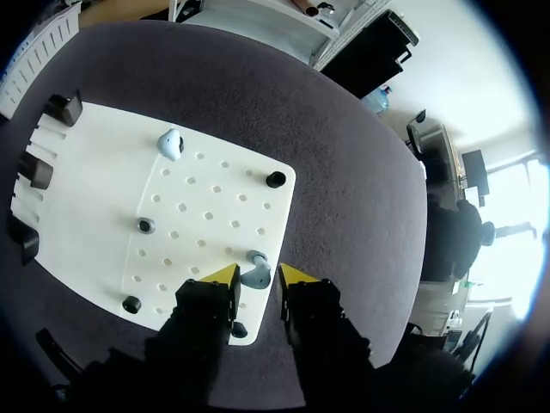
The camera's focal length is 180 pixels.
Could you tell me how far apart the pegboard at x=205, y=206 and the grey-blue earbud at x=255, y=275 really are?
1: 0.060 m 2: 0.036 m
1
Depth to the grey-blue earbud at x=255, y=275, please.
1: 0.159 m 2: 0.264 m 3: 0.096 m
3
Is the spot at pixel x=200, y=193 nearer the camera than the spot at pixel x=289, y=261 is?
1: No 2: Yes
2
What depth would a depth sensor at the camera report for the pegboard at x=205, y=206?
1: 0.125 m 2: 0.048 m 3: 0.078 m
1
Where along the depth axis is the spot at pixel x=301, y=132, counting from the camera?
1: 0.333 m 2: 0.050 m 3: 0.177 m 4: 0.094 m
3
